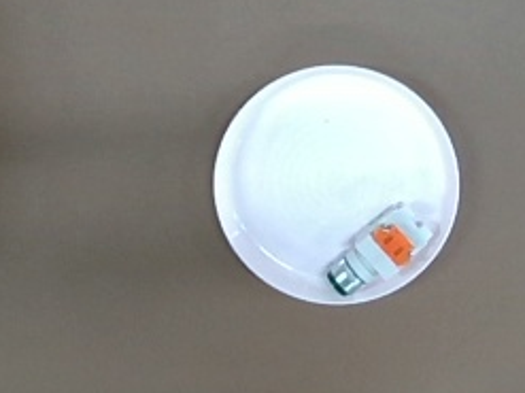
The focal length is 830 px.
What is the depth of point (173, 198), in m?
0.642
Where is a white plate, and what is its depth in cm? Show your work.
Location: (334, 143)
Edge pixels: (215, 184), (458, 184)
Size in pixels = 458 - 215 = 243 px
True size ~ 18.3 cm
Depth = focal length * true size / size in pixels = 830 * 18.3 / 243 = 62.5 cm
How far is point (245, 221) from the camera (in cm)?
63.3
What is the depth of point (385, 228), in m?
0.617
